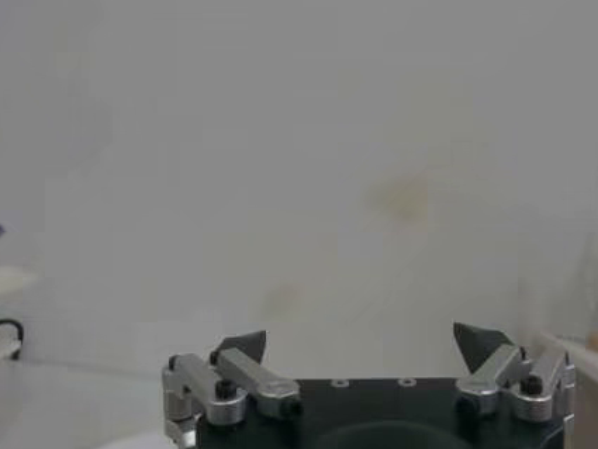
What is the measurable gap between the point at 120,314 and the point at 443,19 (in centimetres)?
63.1

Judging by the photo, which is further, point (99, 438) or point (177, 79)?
point (177, 79)

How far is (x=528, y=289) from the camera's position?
0.674 metres

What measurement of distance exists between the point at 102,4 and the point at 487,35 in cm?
55.8

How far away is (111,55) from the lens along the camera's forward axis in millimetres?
691

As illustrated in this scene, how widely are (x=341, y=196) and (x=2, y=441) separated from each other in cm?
48.3

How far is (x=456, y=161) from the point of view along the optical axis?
66.2 centimetres

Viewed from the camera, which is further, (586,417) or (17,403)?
(586,417)

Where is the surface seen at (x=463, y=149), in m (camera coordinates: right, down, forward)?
(0.242, -0.109, 0.661)

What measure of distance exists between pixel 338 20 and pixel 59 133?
0.429 metres

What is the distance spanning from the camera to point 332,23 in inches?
25.82

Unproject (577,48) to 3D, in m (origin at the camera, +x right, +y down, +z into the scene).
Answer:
(0.412, -0.261, 0.649)

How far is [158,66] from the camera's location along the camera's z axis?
27.11 inches

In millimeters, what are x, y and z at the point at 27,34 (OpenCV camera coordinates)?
(-386, -271, 698)

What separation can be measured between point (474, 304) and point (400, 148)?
0.260 metres

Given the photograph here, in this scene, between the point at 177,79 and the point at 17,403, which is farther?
the point at 177,79

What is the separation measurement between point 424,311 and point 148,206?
0.431 m

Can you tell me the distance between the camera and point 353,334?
685mm

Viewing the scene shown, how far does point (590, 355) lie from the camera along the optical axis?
0.575 metres

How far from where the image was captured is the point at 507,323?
678 mm

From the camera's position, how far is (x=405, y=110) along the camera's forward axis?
65.8 cm
